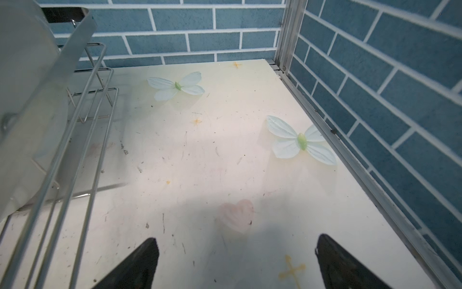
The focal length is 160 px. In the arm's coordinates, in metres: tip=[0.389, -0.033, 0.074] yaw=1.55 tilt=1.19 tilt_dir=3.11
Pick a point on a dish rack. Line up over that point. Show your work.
Dish rack: at (76, 15)
Spot straight below the gripper: (231, 264)
Offset right in the picture ~ -0.193 m
Offset up in the picture ~ 0.223 m
Picture right, in the arm's axes = (cos(yaw), sin(yaw)) = (cos(1.55), sin(1.55)) = (0.021, 1.000)
Picture up, in the arm's axes = (-sin(yaw), cos(yaw)) = (-1.000, 0.021)
Move = offset right * picture right + offset up * picture up = -0.193 * (0.021, 1.000) + 0.223 * (-1.000, 0.021) = (-0.227, -0.188) m
Goal = tip + move = (0.389, -0.033) + (-0.227, -0.188) = (0.162, -0.221) m
Distance to move = sqrt((-0.227)**2 + (-0.188)**2) = 0.295 m
Lined up already (within 0.02 m)? 0.295 >= 0.02, so no
